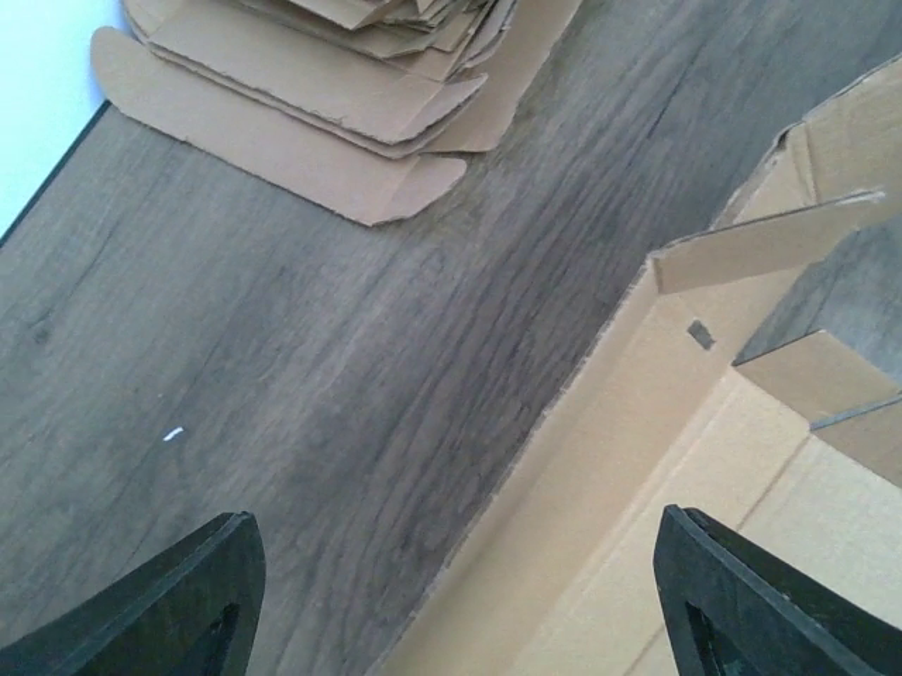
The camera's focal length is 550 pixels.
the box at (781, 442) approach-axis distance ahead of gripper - 118 mm
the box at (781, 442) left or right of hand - right
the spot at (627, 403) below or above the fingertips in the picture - above
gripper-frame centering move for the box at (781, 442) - 135 mm right, 62 mm down
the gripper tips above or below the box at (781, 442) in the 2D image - below
